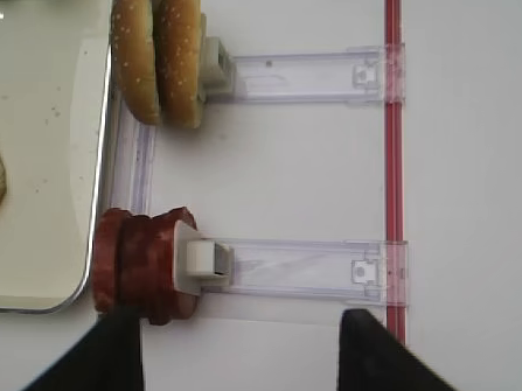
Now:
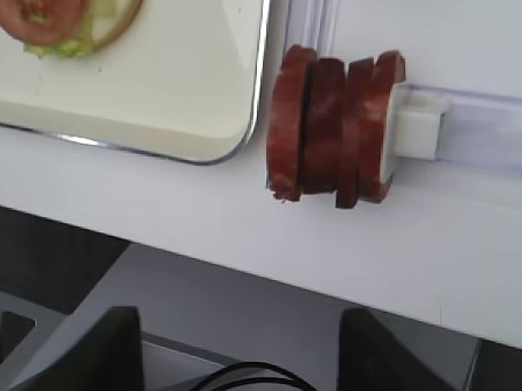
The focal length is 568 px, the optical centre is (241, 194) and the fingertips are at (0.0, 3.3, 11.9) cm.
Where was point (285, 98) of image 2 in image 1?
[103, 235]
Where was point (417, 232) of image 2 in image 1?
[221, 354]
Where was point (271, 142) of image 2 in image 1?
[94, 267]
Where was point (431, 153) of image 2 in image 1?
[211, 269]
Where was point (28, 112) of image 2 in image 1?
out of view
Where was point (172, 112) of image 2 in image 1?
[21, 281]
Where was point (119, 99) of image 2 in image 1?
out of view
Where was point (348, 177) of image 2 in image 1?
[152, 290]
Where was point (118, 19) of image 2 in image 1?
out of view
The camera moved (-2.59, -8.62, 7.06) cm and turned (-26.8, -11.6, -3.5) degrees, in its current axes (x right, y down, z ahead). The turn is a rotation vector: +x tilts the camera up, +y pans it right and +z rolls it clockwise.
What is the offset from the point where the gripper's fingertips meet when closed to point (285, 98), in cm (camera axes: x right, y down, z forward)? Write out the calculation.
Match in image 1: (103, 235)
Lens distortion: small
Corrected for the turn = (103, 235) rotated by (26.8, 11.6, 3.5) degrees = (223, -47)
Parallax in y = -47 - 98 = -145 px
Pixels from centre = -47 - 194 = -241 px
Depth = (focal length · move down - pixels from centre · move ahead) / parallax = (568 · (-8.62) - (-241) · 7.06) / (-145) = (-4896.16 - (-1701.46)) / (-145) = -3194.7 / (-145) = 22.0 cm
Right of the camera = (x - centre x) · depth / focal length = (285 - 241) · 22.0 / 568 = 1.7 cm
Down from the camera = (y - centre y) · depth / focal length = (98 - 194) · 22.0 / 568 = -3.7 cm
From the fingertips = (right, down, depth) - fingertips = (1.7, -3.7, 22.0) - (0.0, 3.3, 11.9) = (1.7, -7.0, 10.1) cm
Between the fingers? no
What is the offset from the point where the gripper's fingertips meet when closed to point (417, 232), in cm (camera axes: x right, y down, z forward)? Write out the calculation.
Match in image 1: (221, 354)
Lens distortion: small
Corrected for the turn = (221, 354) rotated by (26.8, 11.6, 3.5) degrees = (337, 85)
Parallax in y = 85 - 232 = -147 px
Pixels from centre = 85 - 194 = -109 px
Depth = (focal length · move down - pixels from centre · move ahead) / parallax = (568 · (-8.62) - (-109) · 7.06) / (-147) = (-4896.16 - (-769.54)) / (-147) = -4126.62 / (-147) = 28.1 cm
Right of the camera = (x - centre x) · depth / focal length = (417 - 241) · 28.1 / 568 = 8.7 cm
Down from the camera = (y - centre y) · depth / focal length = (232 - 194) · 28.1 / 568 = 1.9 cm
From the fingertips = (right, down, depth) - fingertips = (8.7, 1.9, 28.1) - (0.0, 3.3, 11.9) = (8.7, -1.4, 16.2) cm
Between the fingers? no
